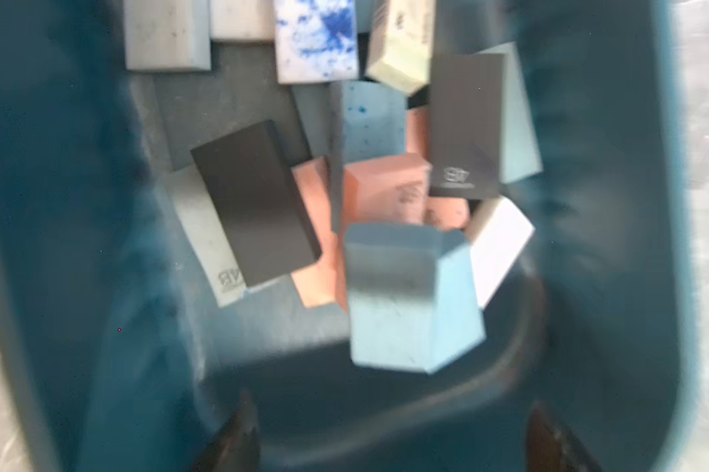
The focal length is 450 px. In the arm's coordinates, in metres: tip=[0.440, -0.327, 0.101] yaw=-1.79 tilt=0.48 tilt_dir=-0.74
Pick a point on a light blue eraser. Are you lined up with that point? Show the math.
Light blue eraser: pixel (412, 296)
Spot straight below the gripper: (365, 351)
Error right in the image ≈ 0.011 m
Error up in the image ≈ 0.018 m
Image right, in the arm's axes = (cos(yaw), sin(yaw)) = (cos(-1.79), sin(-1.79)) = (-0.217, -0.976)
Image up, in the arm's axes = (-sin(yaw), cos(yaw)) = (0.976, -0.217)
Move = error right · image right + error up · image up = 0.011 · (-0.217, -0.976) + 0.018 · (0.976, -0.217) = (0.015, -0.015) m
New position = tip + move = (0.440, -0.327) + (0.015, -0.015) = (0.455, -0.342) m
Distance to move = √(0.015² + (-0.015)²) = 0.021 m
Lined up (within 0.02 m)? 0.021 ≥ 0.02, so no
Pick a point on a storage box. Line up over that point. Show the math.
Storage box: pixel (11, 129)
Spot straight below the gripper: (365, 351)
Error right in the image ≈ -0.079 m
Error up in the image ≈ 0.059 m
Image right, in the arm's axes = (cos(yaw), sin(yaw)) = (cos(-1.79), sin(-1.79)) = (-0.217, -0.976)
Image up, in the arm's axes = (-sin(yaw), cos(yaw)) = (0.976, -0.217)
Move = error right · image right + error up · image up = -0.079 · (-0.217, -0.976) + 0.059 · (0.976, -0.217) = (0.075, 0.064) m
New position = tip + move = (0.440, -0.327) + (0.075, 0.064) = (0.515, -0.263) m
Distance to move = √(0.075² + 0.064²) = 0.099 m
Lined up before moving (within 0.02 m)? 0.099 ≥ 0.02, so no
